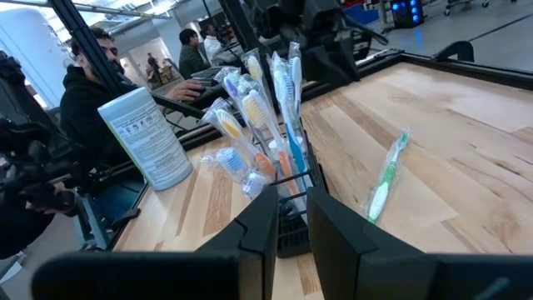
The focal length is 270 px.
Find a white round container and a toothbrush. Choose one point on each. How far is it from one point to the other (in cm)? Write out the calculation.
White round container: pixel (132, 116), depth ≈ 53.9 cm
Toothbrush: pixel (228, 123), depth ≈ 23.3 cm
Difference across the image ≈ 24.1 cm
Depth difference = 53.9 - 23.3 = 30.6 cm
Straight-line distance = sqrt(difference across the image^2 + depth difference^2) = sqrt(24.1^2 + 30.6^2) = 39.0 cm
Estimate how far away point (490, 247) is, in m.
0.24
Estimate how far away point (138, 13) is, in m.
4.37
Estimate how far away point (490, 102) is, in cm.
41.4
